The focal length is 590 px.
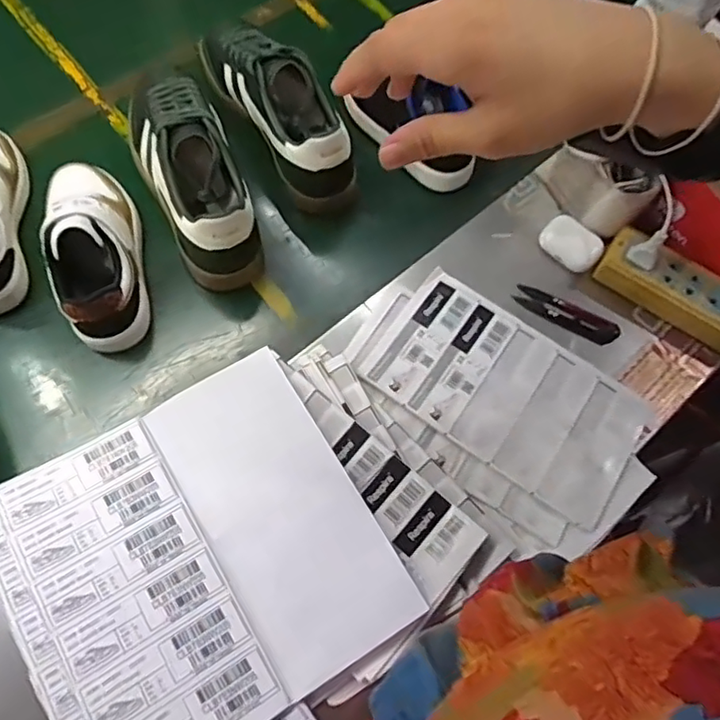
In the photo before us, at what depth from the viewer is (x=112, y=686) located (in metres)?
0.411

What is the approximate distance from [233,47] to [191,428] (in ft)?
1.327

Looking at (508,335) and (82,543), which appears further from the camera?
(508,335)

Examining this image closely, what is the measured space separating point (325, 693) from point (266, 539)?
0.119m

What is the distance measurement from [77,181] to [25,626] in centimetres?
38.4

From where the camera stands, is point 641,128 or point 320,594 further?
point 320,594

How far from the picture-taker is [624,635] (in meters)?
0.282

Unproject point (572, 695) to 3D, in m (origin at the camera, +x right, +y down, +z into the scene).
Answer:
(0.097, 0.152, 0.270)

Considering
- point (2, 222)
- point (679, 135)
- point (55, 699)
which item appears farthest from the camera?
point (2, 222)

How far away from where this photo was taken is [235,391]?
1.657 feet

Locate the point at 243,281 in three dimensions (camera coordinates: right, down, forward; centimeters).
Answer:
(-11.3, -7.7, 57.7)

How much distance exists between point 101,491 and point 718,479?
112.3 cm

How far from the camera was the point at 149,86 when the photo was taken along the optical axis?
1.966 ft

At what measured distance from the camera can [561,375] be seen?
21.55 inches

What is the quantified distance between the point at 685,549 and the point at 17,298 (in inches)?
48.51

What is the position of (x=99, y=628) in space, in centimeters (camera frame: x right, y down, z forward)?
(-18.6, 19.2, 42.6)

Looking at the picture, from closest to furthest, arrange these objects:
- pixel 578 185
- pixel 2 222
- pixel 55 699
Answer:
pixel 55 699, pixel 2 222, pixel 578 185

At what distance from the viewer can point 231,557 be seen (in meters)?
0.463

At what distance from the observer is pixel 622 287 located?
57.7 centimetres

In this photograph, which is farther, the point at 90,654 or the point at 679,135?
the point at 90,654

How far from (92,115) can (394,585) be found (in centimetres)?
57.5

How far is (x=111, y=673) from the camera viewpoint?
415 mm

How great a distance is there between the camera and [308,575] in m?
0.459
